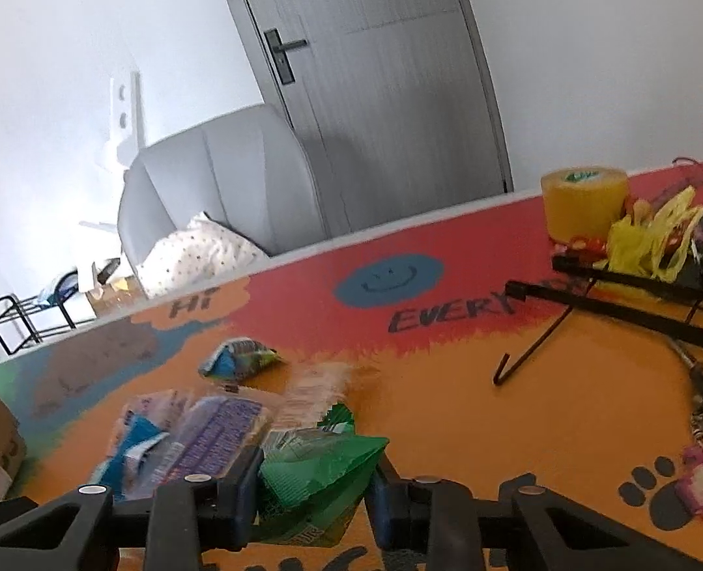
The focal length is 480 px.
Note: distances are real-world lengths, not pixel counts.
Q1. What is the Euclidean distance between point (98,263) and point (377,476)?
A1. It's about 1.96 m.

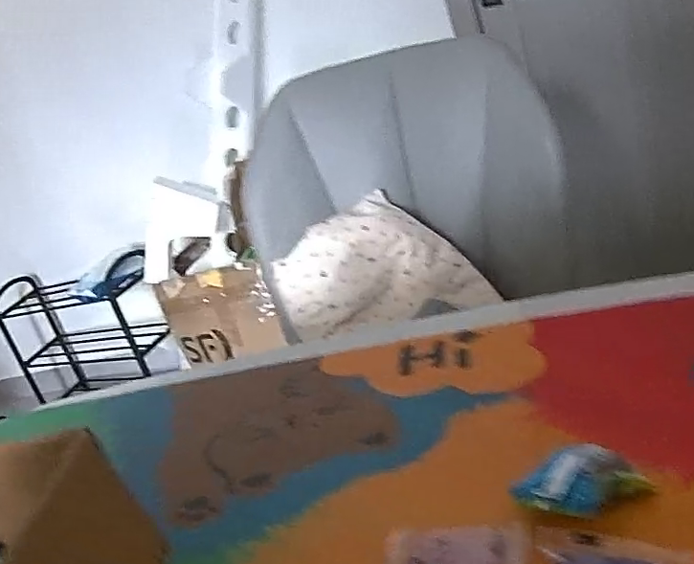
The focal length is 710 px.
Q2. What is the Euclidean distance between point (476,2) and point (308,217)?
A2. It's about 1.00 m.

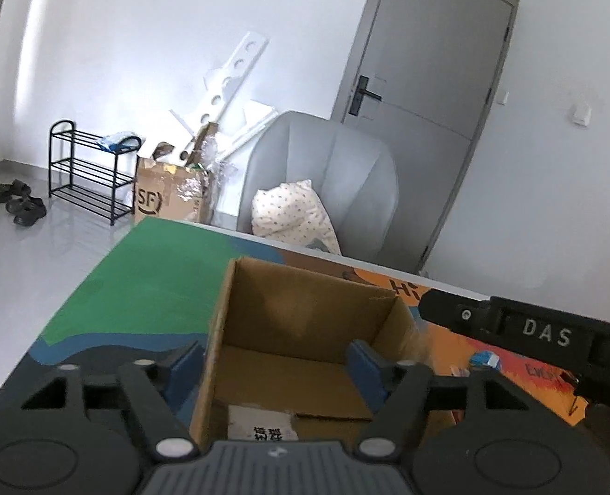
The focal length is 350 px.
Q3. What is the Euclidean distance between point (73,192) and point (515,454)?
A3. It's about 2.48 m.

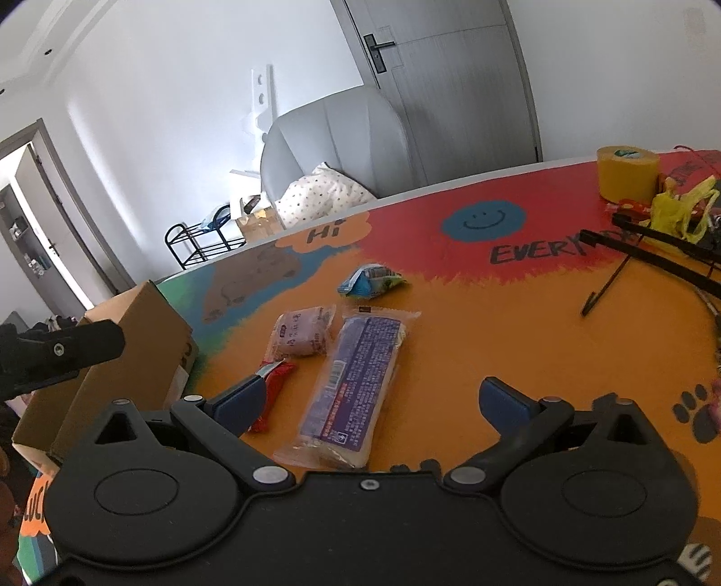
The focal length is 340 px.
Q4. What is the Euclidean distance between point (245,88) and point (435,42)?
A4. It's about 1.08 m.

